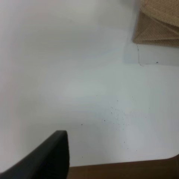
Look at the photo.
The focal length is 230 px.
<question>tcp to the brown edge strip @ (123, 169) along the approach axis, how far
(Unit: cm)</question>
<answer>14.8</answer>
